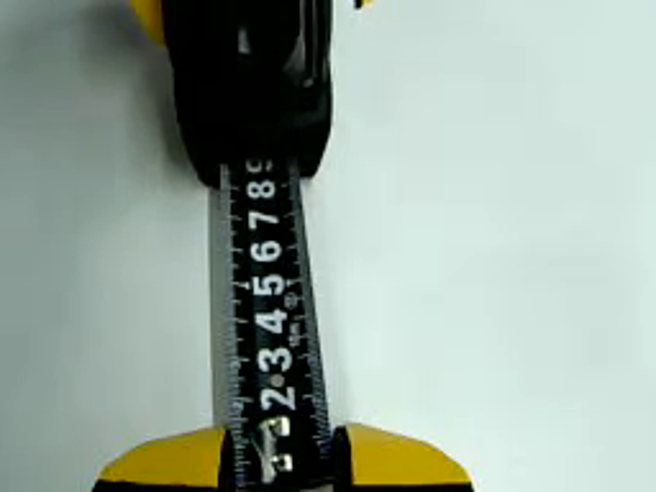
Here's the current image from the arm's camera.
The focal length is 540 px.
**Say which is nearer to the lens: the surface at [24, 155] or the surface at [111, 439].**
surface at [111, 439]

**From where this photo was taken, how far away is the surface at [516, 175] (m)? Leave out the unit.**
0.170

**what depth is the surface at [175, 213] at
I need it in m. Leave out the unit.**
0.156

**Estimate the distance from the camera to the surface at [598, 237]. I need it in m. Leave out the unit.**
0.161

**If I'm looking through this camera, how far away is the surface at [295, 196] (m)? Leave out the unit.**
0.156

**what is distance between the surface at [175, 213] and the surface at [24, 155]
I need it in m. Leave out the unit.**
0.061

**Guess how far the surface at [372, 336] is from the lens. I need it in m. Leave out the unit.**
0.145

